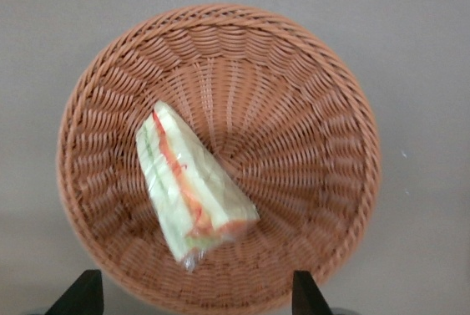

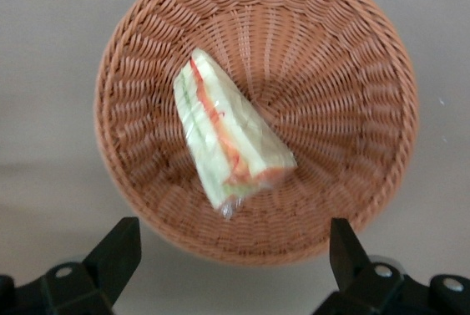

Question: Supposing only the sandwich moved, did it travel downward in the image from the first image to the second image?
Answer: No.

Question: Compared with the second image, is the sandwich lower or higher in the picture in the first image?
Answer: Lower.

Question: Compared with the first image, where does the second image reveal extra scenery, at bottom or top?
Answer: Bottom.

